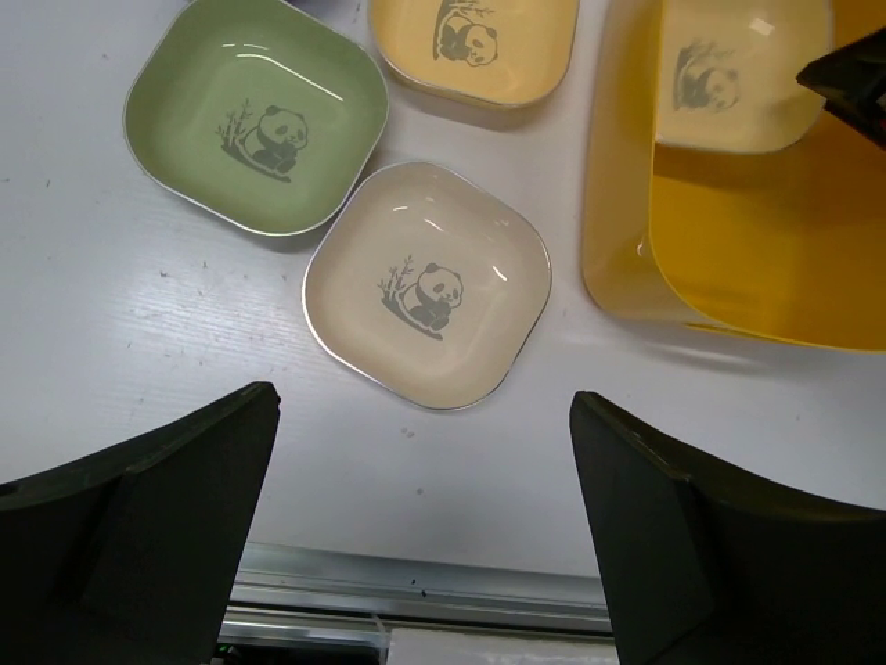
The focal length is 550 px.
### Please check if the fingers are aligned to the yellow plate at pixel (x=500, y=54) within 50 mm.
no

### Distance between end-effector fingertips and the green plate at pixel (x=256, y=111) in millimetres?
About 301 mm straight-line.

### How far should the end effector advance along its axis to be level with the cream panda plate at pixel (x=425, y=294) in millimetres?
The cream panda plate at pixel (x=425, y=294) is 181 mm ahead.

### how far ahead along the gripper direction is the yellow plate at pixel (x=500, y=54)
Report lengths in millimetres.
About 336 mm, forward only.

